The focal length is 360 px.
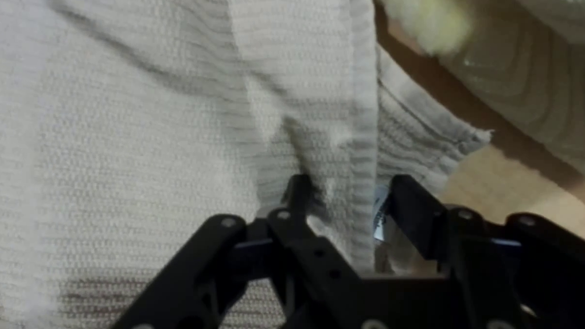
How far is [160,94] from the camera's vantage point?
0.512ft

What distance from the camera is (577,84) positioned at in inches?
5.90

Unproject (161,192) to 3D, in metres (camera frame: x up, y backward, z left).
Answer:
(-0.013, -0.159, 0.058)

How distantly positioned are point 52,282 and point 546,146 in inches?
9.10

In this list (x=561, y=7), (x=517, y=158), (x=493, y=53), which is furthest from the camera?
(x=517, y=158)

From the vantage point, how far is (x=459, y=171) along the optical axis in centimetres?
17.4

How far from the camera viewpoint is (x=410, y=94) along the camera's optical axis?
0.507ft

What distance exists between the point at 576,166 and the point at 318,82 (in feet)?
0.416

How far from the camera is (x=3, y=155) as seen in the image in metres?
0.151

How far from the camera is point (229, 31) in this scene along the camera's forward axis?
0.154 meters

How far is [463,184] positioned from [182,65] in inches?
5.60

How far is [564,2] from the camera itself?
4.36 inches

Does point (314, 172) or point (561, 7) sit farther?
point (314, 172)

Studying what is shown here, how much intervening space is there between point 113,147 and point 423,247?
13.7 cm

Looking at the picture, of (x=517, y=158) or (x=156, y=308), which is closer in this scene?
(x=156, y=308)

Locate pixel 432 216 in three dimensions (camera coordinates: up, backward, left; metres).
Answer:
(-0.020, -0.134, -0.052)

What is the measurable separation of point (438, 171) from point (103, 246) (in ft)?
0.507

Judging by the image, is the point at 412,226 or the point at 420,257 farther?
the point at 420,257

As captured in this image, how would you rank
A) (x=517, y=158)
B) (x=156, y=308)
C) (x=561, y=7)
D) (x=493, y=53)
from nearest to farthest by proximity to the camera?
(x=156, y=308) → (x=561, y=7) → (x=493, y=53) → (x=517, y=158)

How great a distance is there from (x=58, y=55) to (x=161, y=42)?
44 mm

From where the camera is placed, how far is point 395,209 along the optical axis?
172mm

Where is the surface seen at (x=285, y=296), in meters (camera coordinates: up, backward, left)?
(-0.041, -0.111, 0.002)

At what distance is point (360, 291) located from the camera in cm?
8.1
